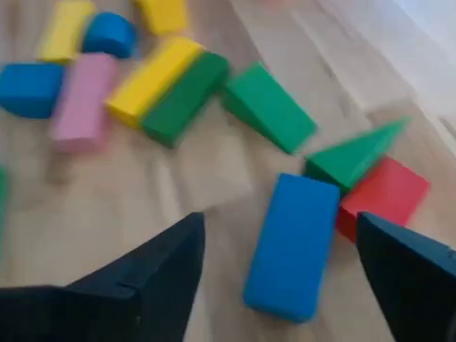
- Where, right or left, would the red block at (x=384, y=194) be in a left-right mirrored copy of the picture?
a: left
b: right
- a
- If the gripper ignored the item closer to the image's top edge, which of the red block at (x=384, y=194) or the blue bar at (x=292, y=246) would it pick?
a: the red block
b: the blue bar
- b
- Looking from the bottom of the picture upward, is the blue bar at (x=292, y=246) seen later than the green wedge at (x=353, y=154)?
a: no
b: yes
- a
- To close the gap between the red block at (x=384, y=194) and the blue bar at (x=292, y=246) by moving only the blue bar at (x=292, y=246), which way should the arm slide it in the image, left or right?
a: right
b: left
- a
